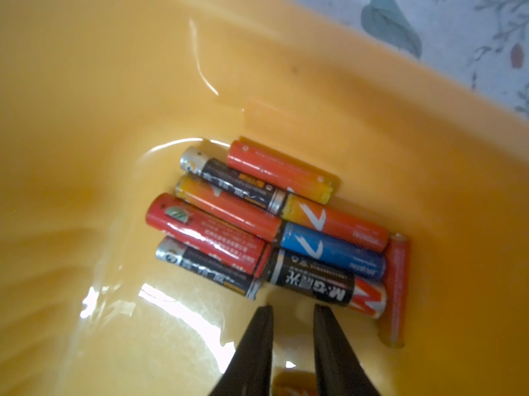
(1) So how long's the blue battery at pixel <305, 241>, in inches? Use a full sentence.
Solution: The length of the blue battery at pixel <305, 241> is about 1.7 inches.
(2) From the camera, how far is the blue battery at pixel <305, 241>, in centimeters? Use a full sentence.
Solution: The blue battery at pixel <305, 241> appears at a camera distance of 8.7 centimeters.
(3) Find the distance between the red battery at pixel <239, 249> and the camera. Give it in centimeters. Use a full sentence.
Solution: The red battery at pixel <239, 249> sits 8.6 centimeters from the camera.
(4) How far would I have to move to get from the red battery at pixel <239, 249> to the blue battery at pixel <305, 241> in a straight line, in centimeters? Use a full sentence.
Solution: The real-world distance between the red battery at pixel <239, 249> and the blue battery at pixel <305, 241> is approximately 2.6 centimeters.
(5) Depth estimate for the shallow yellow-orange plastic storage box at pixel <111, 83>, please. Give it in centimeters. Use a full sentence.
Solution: The shallow yellow-orange plastic storage box at pixel <111, 83> is at a depth of 7.2 centimeters.
